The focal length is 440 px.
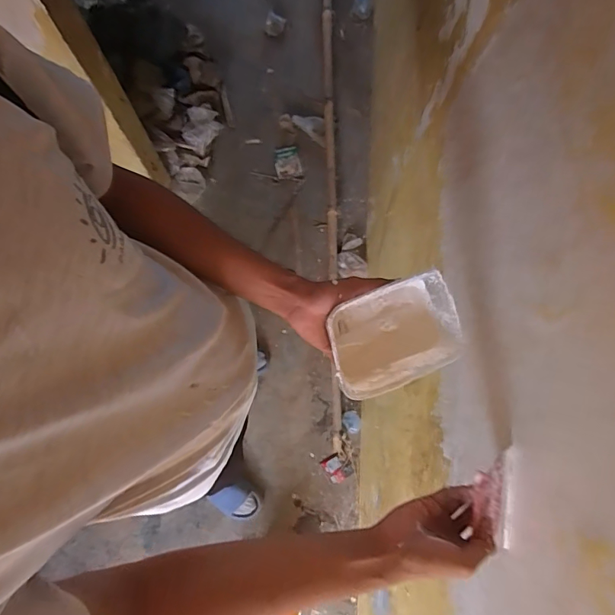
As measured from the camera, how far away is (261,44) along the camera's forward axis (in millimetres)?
1655

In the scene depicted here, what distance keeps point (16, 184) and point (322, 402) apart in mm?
1332

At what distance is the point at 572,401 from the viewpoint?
0.439 metres

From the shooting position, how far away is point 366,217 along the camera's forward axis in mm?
1543

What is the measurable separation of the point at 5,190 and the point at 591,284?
46.1cm

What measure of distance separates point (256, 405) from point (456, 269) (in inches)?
38.25

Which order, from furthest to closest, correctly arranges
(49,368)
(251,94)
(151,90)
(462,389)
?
(251,94) > (151,90) > (462,389) > (49,368)

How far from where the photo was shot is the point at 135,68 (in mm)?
1416

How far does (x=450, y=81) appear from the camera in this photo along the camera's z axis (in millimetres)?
811

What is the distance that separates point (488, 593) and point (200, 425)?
45.5cm

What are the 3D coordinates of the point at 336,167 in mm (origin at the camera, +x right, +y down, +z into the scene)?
(104, -507, 1583)

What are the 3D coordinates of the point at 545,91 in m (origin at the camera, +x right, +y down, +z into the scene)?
(0.276, -0.251, 0.507)

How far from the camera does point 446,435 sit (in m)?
0.747

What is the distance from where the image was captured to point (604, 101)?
410 millimetres

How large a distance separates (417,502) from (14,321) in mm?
443

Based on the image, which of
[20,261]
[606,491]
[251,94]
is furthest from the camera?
[251,94]

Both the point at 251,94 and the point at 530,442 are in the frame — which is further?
the point at 251,94

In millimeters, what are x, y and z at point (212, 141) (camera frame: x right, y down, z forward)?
(-342, -596, 1568)

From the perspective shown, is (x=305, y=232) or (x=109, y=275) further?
(x=305, y=232)

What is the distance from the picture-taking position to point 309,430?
147.3 centimetres

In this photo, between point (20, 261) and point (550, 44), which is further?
point (550, 44)

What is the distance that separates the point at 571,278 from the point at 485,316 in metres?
0.186

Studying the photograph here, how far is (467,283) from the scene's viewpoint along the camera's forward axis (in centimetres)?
69.6
